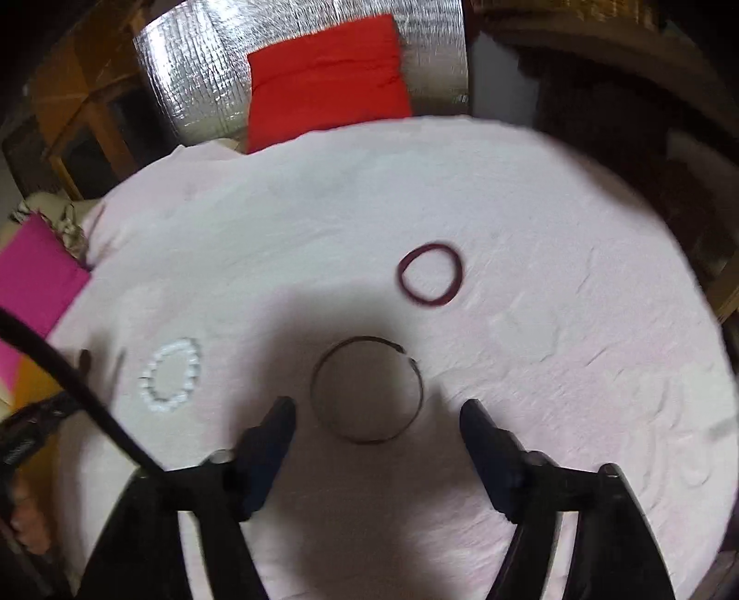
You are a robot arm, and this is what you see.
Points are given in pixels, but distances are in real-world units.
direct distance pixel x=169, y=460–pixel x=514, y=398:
226 millimetres
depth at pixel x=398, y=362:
164 millimetres
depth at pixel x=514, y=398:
141 millimetres
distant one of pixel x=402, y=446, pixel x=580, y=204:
Pixel x=580, y=204
